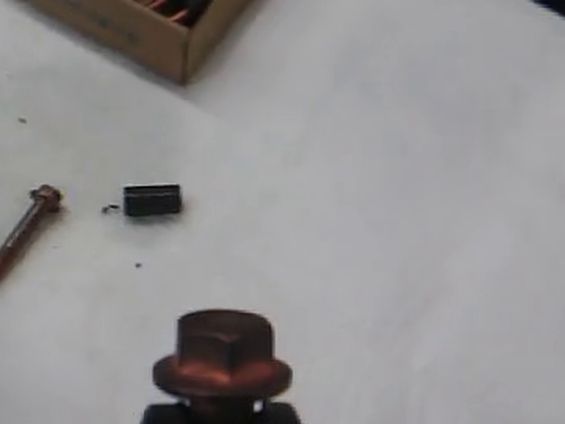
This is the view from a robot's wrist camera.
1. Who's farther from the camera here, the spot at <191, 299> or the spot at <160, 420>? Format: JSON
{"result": "spot at <191, 299>"}
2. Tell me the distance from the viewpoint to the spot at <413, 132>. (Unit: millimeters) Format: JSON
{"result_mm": 538}
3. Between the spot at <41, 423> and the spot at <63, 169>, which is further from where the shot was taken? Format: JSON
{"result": "spot at <63, 169>"}
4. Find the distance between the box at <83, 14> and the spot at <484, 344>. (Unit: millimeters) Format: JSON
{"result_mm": 334}
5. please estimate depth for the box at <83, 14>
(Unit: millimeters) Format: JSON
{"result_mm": 507}
